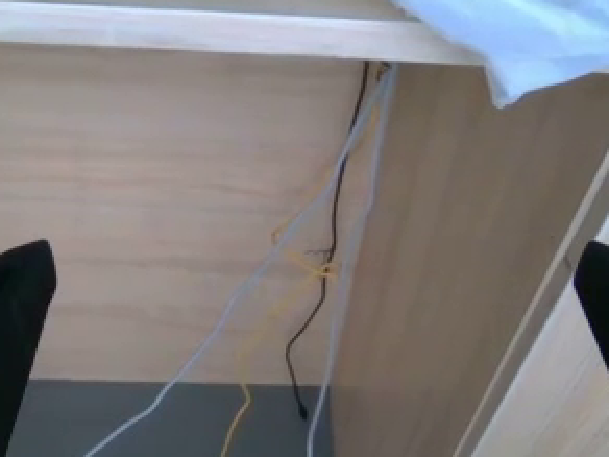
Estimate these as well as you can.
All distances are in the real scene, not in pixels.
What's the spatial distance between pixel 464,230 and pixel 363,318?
16.1 in.
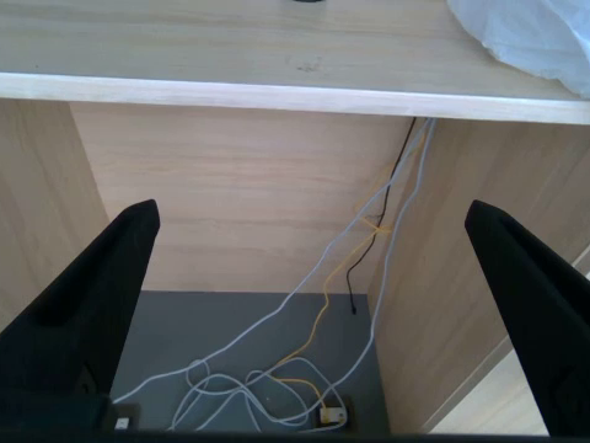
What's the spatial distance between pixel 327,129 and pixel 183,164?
13.9 in.
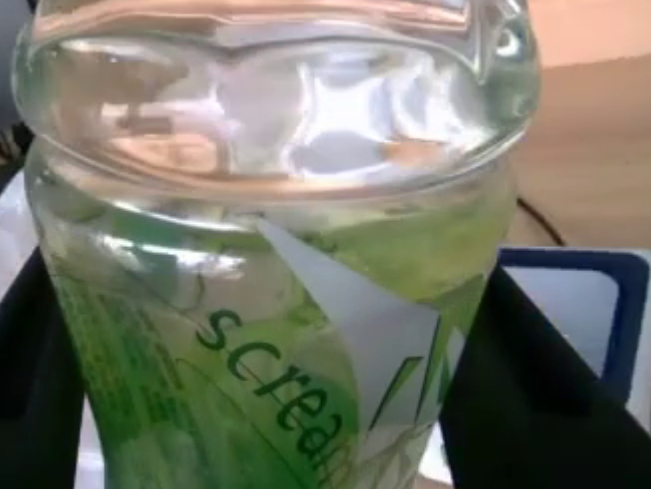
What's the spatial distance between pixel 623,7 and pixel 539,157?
6.6 in.
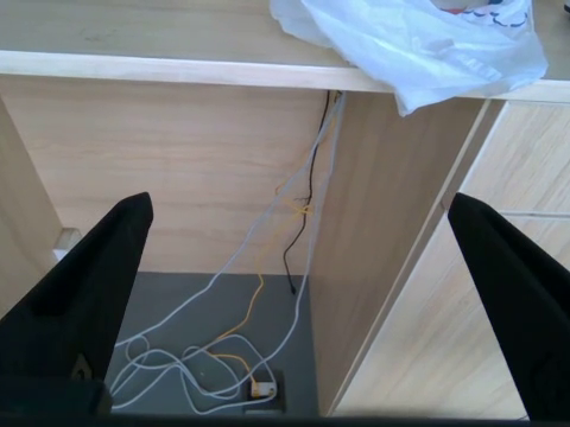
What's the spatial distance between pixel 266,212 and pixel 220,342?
16.9 in.
